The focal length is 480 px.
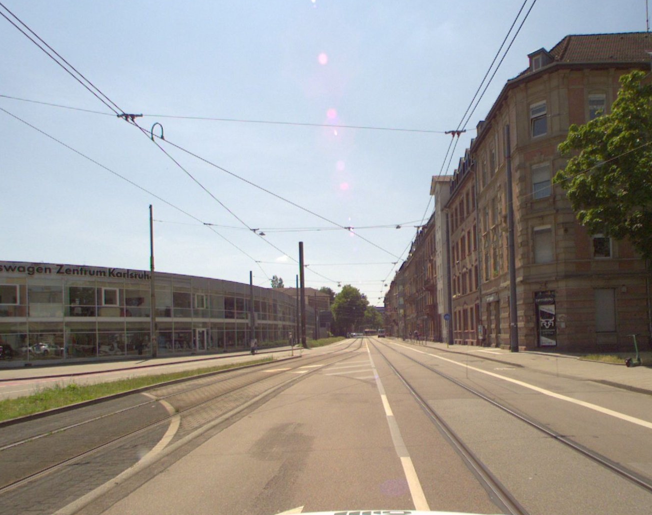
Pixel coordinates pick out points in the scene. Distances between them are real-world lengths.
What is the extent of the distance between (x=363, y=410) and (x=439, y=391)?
10.6 feet

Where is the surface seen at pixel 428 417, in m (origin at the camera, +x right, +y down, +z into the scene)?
(1.85, 2.82, 8.27)

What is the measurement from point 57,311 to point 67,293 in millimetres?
1850

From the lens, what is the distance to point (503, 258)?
102 ft

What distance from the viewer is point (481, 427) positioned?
23.2 feet

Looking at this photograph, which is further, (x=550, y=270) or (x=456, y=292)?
(x=456, y=292)

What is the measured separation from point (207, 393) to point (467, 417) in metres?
7.55

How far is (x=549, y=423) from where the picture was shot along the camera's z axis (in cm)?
721

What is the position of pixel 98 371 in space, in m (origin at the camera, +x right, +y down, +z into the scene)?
(-12.85, 6.50, 28.21)

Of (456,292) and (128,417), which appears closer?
(128,417)

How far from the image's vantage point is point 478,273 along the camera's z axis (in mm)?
37680

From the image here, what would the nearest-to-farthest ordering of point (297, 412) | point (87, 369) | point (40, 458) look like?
point (40, 458)
point (297, 412)
point (87, 369)

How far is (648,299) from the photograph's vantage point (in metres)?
24.8

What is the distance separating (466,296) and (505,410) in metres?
34.9

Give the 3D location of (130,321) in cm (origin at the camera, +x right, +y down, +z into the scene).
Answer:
(-1557, 523, 4025)

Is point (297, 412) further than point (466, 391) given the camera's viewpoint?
No

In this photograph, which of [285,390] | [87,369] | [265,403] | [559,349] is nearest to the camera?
[265,403]

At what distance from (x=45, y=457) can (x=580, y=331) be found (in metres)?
25.4

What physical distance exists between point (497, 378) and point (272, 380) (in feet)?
23.9

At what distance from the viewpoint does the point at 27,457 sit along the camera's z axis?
6.40m

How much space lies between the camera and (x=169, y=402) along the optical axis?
37.3 feet

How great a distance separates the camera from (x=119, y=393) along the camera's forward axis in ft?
41.6

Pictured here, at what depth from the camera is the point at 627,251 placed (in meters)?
25.2
